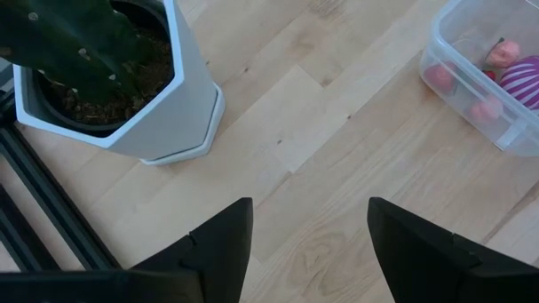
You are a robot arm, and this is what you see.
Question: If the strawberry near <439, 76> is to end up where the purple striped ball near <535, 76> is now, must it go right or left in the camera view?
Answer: right

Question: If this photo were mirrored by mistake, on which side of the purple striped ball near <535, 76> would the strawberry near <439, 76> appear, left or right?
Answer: right

